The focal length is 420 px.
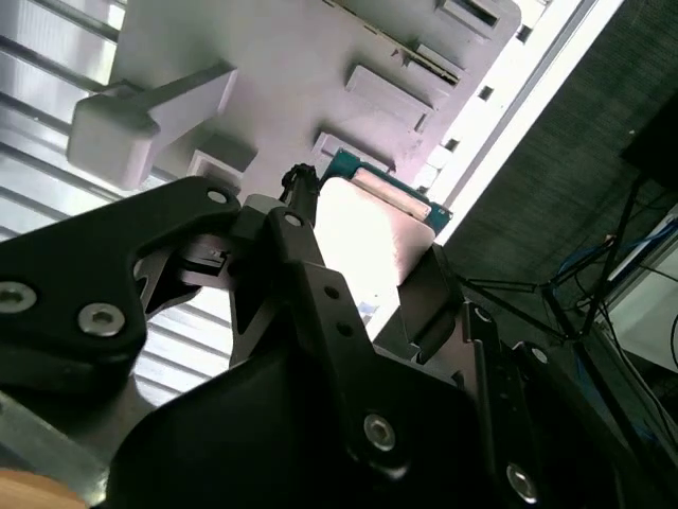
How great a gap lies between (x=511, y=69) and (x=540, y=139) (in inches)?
37.10

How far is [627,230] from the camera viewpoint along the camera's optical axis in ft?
3.948

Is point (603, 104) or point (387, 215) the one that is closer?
point (387, 215)

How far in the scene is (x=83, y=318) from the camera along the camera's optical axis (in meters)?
0.063

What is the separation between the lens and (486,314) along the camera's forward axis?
12.2 centimetres

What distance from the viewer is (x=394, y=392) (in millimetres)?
72

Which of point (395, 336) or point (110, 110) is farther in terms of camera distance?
point (395, 336)

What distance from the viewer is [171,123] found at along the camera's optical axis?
0.664 feet

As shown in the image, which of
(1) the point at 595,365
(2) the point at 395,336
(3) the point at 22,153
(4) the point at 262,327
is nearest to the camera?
(4) the point at 262,327

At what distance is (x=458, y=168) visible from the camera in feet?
1.000

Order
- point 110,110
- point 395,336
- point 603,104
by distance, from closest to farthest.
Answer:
point 110,110 → point 603,104 → point 395,336

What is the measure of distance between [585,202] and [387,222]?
1241mm

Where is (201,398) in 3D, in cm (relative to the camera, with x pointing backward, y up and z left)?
(-6.5, -2.3, 2.1)

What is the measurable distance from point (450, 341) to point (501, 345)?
0.044ft

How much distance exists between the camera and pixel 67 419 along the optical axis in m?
0.059

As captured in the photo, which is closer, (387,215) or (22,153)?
(387,215)

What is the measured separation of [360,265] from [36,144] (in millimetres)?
303

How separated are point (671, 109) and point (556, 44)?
3.433 feet

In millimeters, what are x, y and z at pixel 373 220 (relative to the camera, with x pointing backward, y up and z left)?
(-144, 11, -12)

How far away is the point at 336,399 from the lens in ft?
0.215

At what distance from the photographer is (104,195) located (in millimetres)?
336

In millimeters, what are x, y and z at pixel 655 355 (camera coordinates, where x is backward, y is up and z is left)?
(-1274, -321, -976)

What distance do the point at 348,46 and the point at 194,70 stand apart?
0.337 feet
